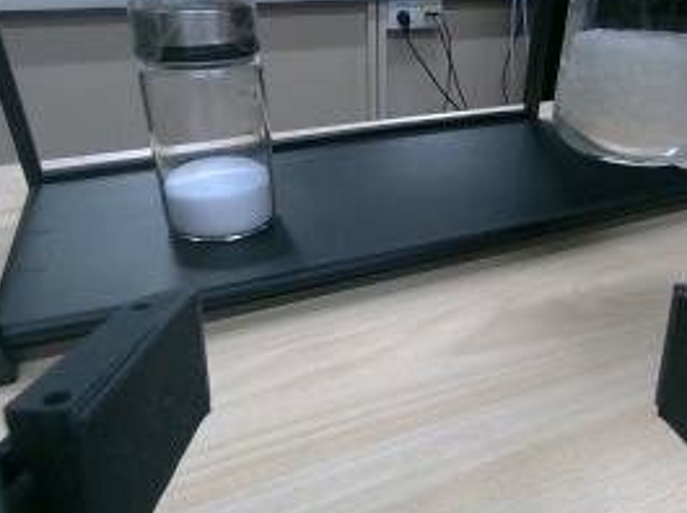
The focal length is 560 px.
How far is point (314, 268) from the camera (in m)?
0.25
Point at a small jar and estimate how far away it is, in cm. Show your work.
Position in the image: (206, 76)
Edge pixels: (193, 12), (222, 238)
Span in pixels = sqrt((222 - 193)^2 + (238 - 12)^2) = 228 px
True span: about 10.2 cm
Depth = focal length * true span / span in pixels = 560 * 10.2 / 228 = 25.1 cm
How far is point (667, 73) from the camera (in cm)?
18.0
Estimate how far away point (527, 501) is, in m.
0.16
